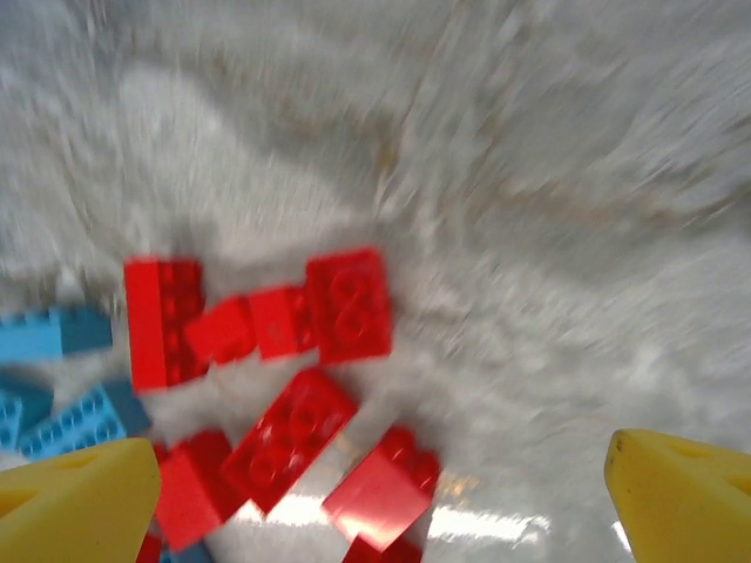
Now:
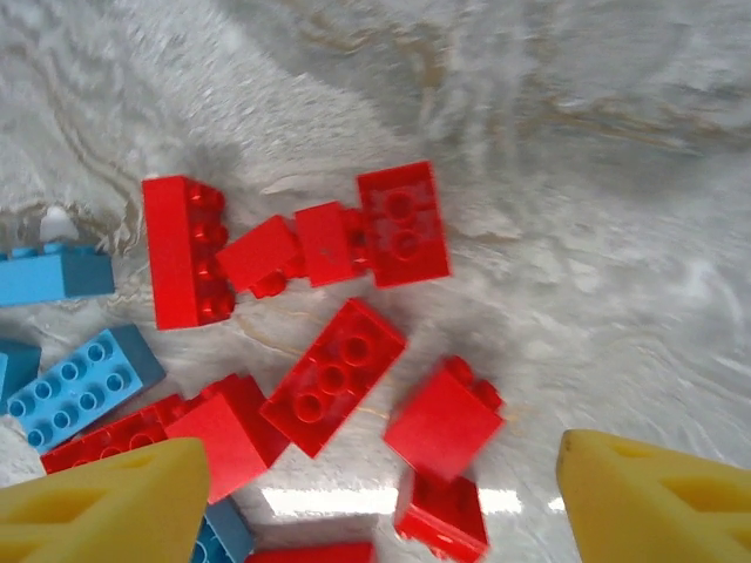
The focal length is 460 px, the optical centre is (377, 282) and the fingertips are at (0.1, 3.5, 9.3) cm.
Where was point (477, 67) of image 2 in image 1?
[428, 150]
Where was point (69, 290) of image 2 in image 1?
[67, 350]
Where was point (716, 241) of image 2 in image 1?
[666, 325]
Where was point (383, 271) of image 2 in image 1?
[328, 348]
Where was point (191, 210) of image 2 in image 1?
[163, 288]
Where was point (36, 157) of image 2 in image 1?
[54, 227]
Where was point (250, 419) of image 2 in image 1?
[211, 476]
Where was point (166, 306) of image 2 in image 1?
[140, 370]
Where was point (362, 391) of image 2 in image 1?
[310, 457]
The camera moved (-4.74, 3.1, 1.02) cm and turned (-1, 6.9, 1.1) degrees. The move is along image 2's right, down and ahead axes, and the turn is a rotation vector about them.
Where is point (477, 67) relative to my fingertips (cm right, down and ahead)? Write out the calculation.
In image 1: (428, 150)
Lens distortion: small
Corrected for the turn = (428, 150) rotated by (1, -6.9, -1.1) degrees = (370, 142)
Parallax in x = 370 - 477 = -107 px
Pixels from centre = 370 - 377 = -7 px
Depth = (focal length * move right - pixels from centre * move ahead) / parallax = (460 * (-4.74) - (-7) * 1.02) / (-107) = (-2180.4 - (-7.14)) / (-107) = -2173.26 / (-107) = 20.3 cm
Right of the camera = (x - centre x) * depth / focal length = (477 - 377) * 20.3 / 460 = 4.4 cm
Down from the camera = (y - centre y) * depth / focal length = (67 - 282) * 20.3 / 460 = -9.5 cm
Offset = (right, down, depth) - fingertips = (4.4, -9.5, 20.3) - (0.1, 3.5, 9.3) = (4.3, -13.0, 11.0) cm
Between the fingers? no
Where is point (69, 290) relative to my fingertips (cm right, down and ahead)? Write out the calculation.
In image 1: (67, 350)
Lens distortion: small
Corrected for the turn = (67, 350) rotated by (1, -6.9, -1.1) degrees = (-19, 355)
Parallax in x = -19 - 69 = -88 px
Pixels from centre = -19 - 377 = -396 px
Depth = (focal length * move right - pixels from centre * move ahead) / parallax = (460 * (-4.74) - (-396) * 1.02) / (-88) = (-2180.4 - (-403.92)) / (-88) = -1776.48 / (-88) = 20.2 cm
Right of the camera: about -13.7 cm
Down from the camera: about 0.4 cm
Offset = (right, down, depth) - fingertips = (-13.7, 0.4, 20.2) - (0.1, 3.5, 9.3) = (-13.8, -3.1, 10.9) cm
Between the fingers? no
